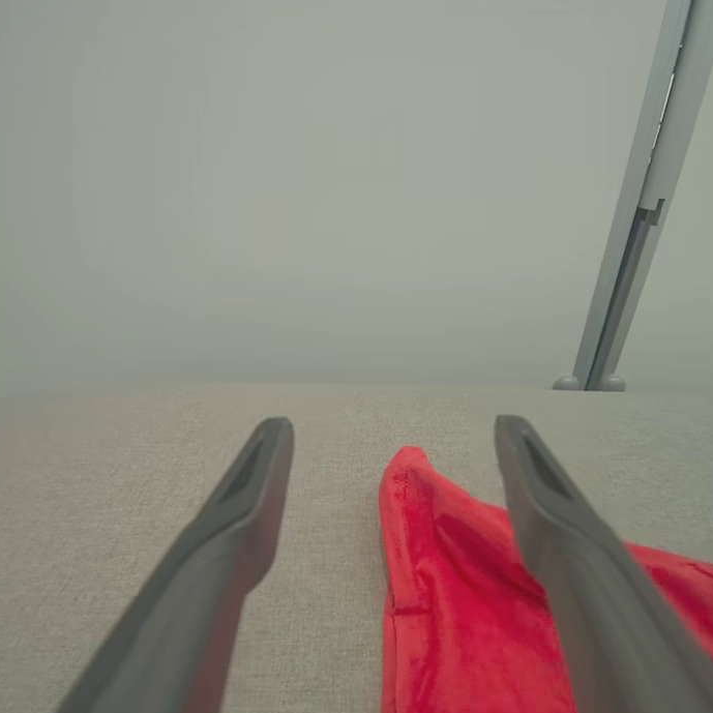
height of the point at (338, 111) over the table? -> 22.2cm
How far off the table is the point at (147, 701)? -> 15.3cm
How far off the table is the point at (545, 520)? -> 15.7cm
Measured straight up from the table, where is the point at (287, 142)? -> 18.7cm
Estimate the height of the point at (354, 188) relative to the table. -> 13.7cm
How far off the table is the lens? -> 20.9cm
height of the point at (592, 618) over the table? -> 15.5cm
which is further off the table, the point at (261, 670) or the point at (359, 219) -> the point at (359, 219)
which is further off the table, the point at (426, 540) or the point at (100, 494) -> the point at (426, 540)
